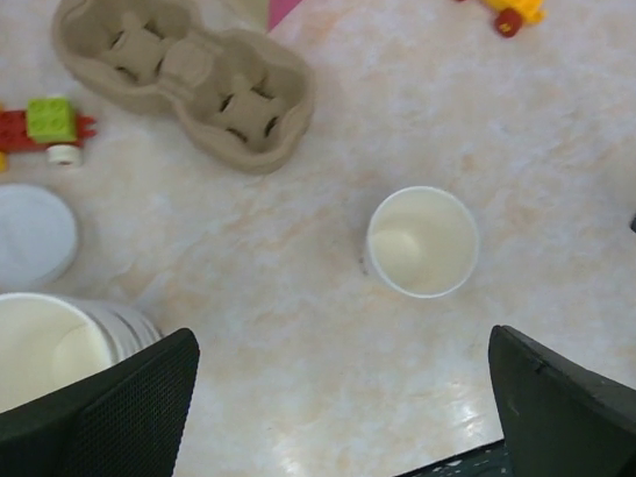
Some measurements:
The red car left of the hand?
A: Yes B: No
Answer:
A: Yes
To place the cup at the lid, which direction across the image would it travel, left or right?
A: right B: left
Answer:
B: left
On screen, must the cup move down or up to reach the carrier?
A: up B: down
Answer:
A: up
